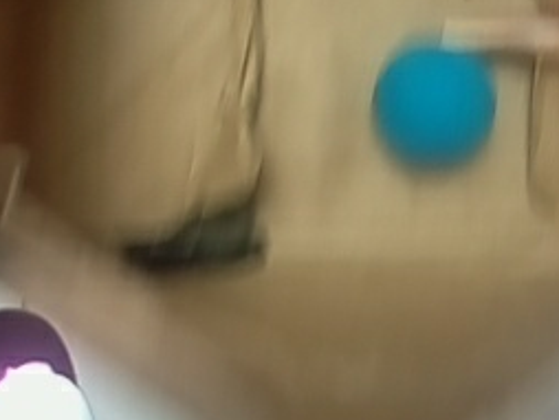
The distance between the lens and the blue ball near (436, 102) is 8.9 inches.
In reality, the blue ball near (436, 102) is 1.5 inches wide.
